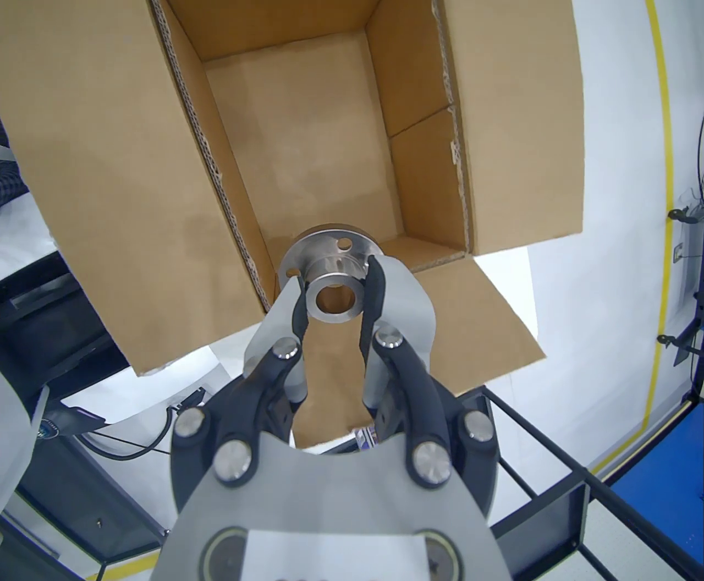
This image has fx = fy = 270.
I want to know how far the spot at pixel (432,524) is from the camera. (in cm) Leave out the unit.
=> 4.8
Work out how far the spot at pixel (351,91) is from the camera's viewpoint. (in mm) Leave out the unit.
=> 350
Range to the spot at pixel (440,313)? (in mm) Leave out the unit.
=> 252
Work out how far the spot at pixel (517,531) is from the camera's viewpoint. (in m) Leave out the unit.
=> 0.525
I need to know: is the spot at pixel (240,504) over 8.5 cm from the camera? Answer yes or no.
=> no
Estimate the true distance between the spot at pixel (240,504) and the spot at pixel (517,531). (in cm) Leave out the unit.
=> 80.9
